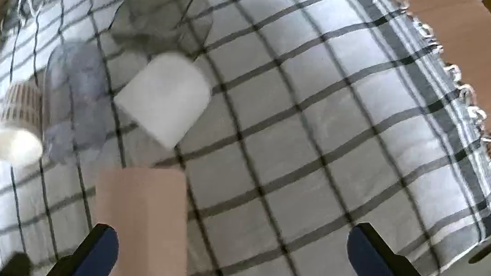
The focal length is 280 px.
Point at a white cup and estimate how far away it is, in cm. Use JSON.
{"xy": [164, 101], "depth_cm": 20.9}
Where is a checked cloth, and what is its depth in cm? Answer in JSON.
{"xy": [297, 151], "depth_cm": 23.6}
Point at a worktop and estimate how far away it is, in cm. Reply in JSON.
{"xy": [456, 13], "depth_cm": 24.9}
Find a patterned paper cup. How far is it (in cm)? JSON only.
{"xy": [15, 123], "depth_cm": 23.8}
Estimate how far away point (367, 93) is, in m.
0.238
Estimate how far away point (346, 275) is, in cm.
19.8
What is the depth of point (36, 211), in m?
0.267
